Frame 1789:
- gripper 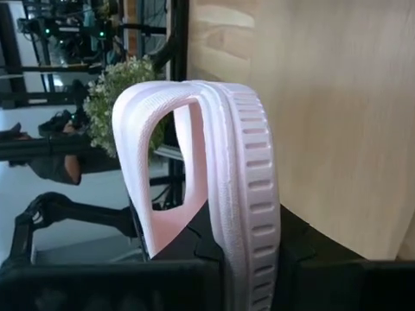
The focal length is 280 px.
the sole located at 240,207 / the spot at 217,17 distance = 0.46 m
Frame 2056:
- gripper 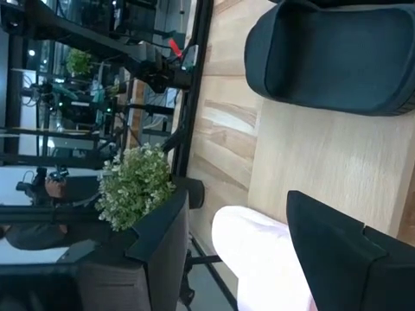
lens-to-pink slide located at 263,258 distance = 0.24 m
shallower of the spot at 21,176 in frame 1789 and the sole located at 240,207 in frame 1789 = the sole located at 240,207 in frame 1789
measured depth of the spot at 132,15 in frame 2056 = 4.31 m
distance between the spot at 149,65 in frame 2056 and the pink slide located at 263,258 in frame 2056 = 0.52 m
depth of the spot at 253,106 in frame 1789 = 0.09 m
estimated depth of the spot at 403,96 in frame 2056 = 0.17 m
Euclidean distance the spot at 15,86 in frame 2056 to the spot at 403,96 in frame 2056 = 4.93 m
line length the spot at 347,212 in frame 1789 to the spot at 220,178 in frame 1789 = 0.17 m
